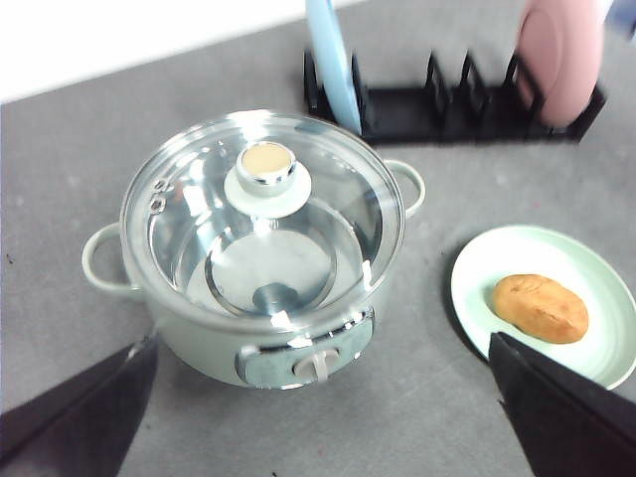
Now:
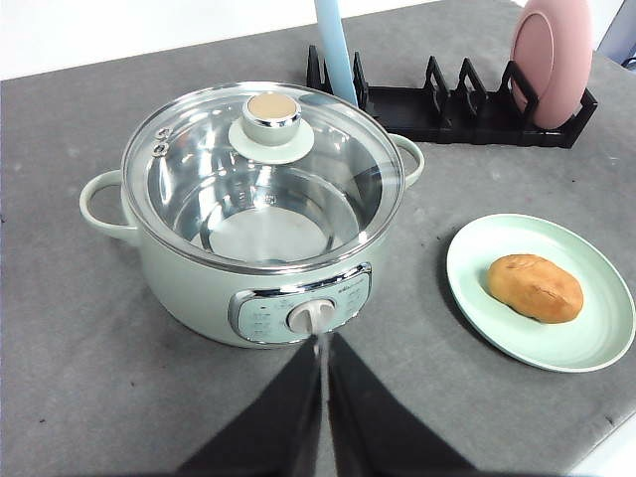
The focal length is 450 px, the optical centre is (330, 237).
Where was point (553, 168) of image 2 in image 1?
[560, 168]
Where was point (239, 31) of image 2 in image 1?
[233, 31]
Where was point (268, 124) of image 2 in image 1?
[264, 182]
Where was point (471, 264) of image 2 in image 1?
[476, 282]
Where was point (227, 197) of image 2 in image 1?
[227, 229]
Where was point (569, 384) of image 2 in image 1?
hidden
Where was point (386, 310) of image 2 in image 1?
[392, 336]
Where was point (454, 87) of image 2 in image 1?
[457, 85]
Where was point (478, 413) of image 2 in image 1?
[485, 441]
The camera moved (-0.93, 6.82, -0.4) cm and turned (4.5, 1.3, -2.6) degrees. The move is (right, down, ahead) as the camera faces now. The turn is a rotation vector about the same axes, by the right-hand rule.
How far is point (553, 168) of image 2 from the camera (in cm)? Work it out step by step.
Same point in image 1: (560, 168)
Lens distortion: small
With the camera's turn undone = (560, 168) rotated by (-4.5, -1.3, 2.6) degrees = (548, 214)
Shift in y = 214 - 168 = 46 px
Pixels from centre = 214 - 237 = -23 px
Depth = (focal length * move down - pixels from centre * move ahead) / shift = (450 * 6.82 - (-23) * (-0.4)) / 46 = (3069 - 9.2) / 46 = 3059.8 / 46 = 66.5 cm
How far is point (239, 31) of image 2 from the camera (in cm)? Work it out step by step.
Same point in image 1: (233, 31)
Lens distortion: small
With the camera's turn undone = (233, 31) rotated by (-4.5, -1.3, 2.6) degrees = (234, 67)
Shift in y = 67 - 31 = 36 px
Pixels from centre = 67 - 237 = -170 px
Depth = (focal length * move down - pixels from centre * move ahead) / shift = (450 * 6.82 - (-170) * (-0.4)) / 36 = (3069 - 68) / 36 = 3001 / 36 = 83.4 cm
